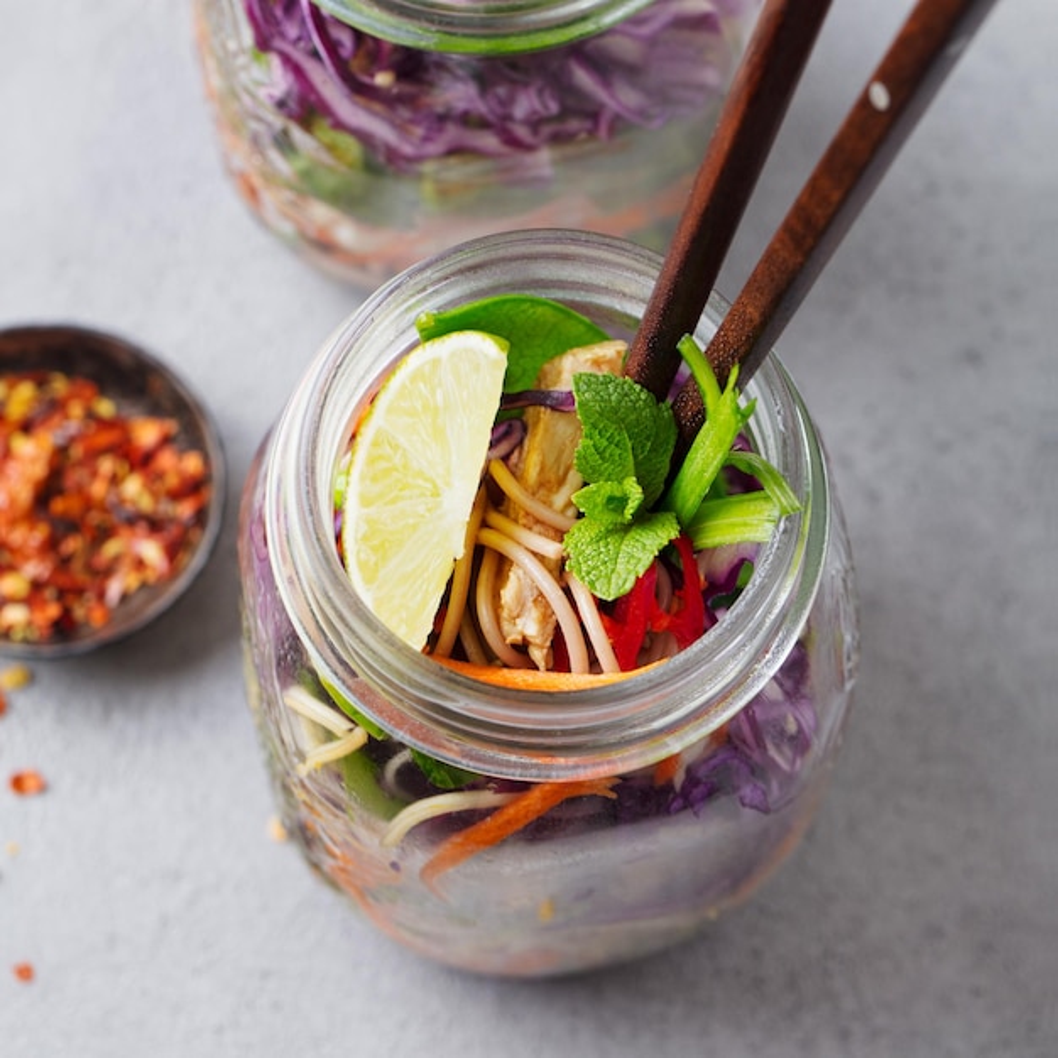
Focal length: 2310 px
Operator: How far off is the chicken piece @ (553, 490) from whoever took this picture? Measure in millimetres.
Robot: around 361 millimetres
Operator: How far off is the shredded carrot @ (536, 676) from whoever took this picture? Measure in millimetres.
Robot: around 347 millimetres
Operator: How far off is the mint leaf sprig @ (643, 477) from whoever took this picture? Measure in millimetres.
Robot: around 348 millimetres
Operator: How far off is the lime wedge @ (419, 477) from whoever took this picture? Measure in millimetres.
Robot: around 352 millimetres
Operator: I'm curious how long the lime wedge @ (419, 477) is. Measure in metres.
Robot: around 0.046 metres
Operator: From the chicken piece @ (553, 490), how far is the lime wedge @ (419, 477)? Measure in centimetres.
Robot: around 2.2 centimetres
